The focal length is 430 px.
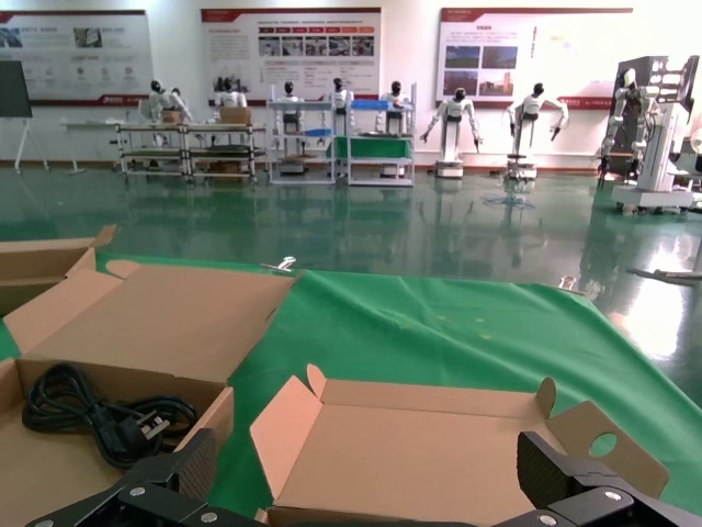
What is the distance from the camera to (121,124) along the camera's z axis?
18.508ft

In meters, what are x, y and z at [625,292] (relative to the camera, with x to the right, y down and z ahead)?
(1.547, 0.156, 2.416)

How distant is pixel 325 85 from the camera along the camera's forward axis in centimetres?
571.9

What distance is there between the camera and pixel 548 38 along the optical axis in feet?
16.934

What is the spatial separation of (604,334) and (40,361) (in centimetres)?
70.3

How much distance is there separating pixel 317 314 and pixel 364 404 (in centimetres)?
23.7

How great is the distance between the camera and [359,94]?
569.2cm

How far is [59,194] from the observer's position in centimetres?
463.9

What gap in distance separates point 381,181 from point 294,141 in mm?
1323

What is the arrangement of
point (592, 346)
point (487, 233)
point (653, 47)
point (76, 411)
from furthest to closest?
point (653, 47)
point (487, 233)
point (592, 346)
point (76, 411)

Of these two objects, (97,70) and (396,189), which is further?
(97,70)

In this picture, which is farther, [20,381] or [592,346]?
[592,346]

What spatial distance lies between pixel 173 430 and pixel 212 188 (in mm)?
5062

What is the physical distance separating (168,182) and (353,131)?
2.405 metres

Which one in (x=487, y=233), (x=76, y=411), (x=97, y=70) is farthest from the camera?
(x=97, y=70)

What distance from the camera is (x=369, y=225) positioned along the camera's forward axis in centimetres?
372.4

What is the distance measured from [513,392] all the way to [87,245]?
0.772m

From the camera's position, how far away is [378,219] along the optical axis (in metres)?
3.932

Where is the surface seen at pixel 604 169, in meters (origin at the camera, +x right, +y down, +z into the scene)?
(2.826, -1.072, 4.781)

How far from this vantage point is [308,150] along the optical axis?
5.640 meters

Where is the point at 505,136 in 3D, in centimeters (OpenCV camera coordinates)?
(196.1, -165.7, 552.3)

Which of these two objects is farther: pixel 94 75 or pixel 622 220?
pixel 94 75

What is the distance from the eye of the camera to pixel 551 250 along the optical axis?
3.082 m
